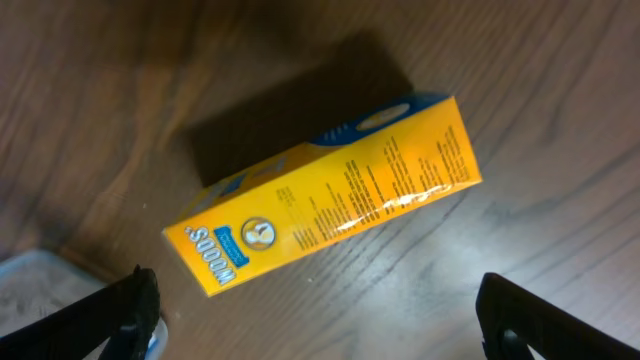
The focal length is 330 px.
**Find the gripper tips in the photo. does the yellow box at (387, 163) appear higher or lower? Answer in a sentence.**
The yellow box at (387, 163) is higher in the photo.

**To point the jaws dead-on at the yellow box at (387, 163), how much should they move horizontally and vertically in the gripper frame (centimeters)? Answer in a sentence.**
The gripper should go 2.9 centimeters to the right and 2.0 centimeters up.

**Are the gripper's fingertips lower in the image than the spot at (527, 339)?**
No.

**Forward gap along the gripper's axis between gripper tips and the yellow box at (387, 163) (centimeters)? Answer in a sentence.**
Depth-wise, along the approach, the yellow box at (387, 163) lies in front of the fingers by 5.5 centimeters.

